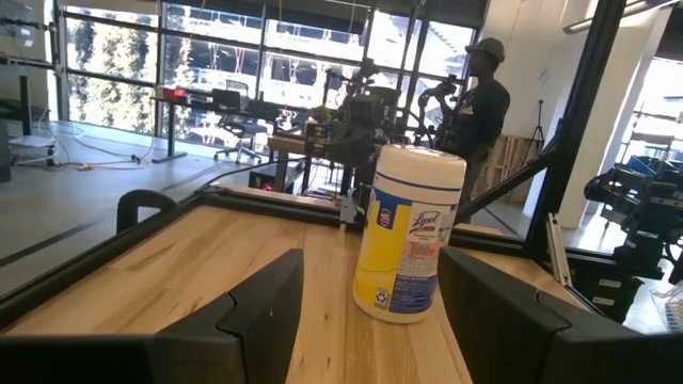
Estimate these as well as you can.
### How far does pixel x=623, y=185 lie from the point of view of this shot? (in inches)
Approx. 30.1 inches

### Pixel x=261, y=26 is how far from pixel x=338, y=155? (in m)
Approx. 4.506 metres

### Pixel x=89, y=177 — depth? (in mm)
Approx. 3413 millimetres

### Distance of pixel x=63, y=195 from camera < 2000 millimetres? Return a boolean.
False

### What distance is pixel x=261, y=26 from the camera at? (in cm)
Approx. 437.3 centimetres

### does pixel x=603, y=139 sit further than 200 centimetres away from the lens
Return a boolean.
True

